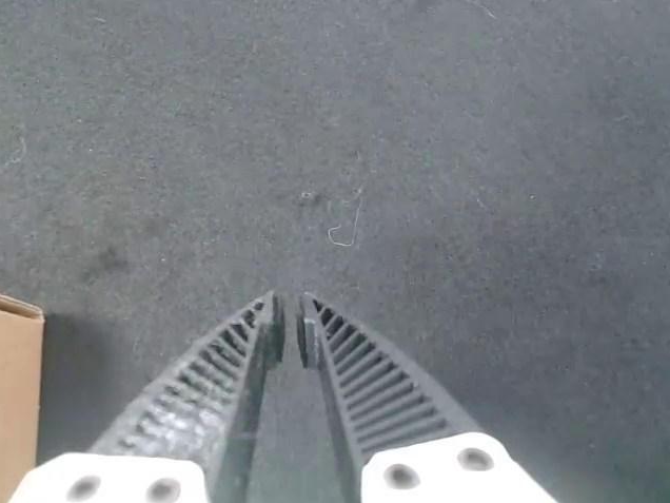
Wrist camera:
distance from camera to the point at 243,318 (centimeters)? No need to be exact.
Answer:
approx. 12 centimeters
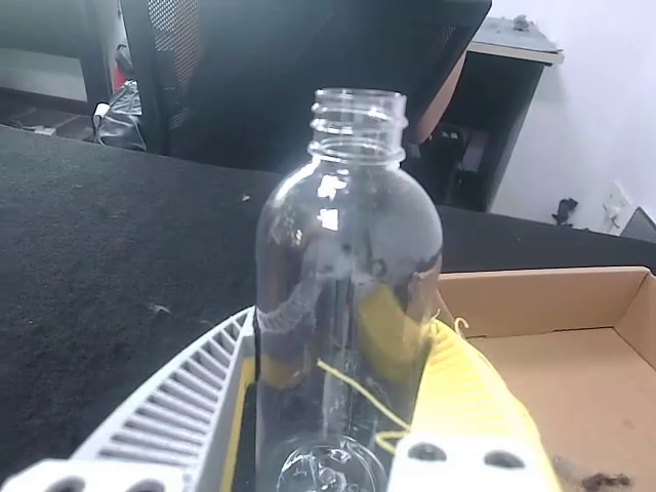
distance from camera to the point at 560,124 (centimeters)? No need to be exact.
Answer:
approx. 170 centimeters
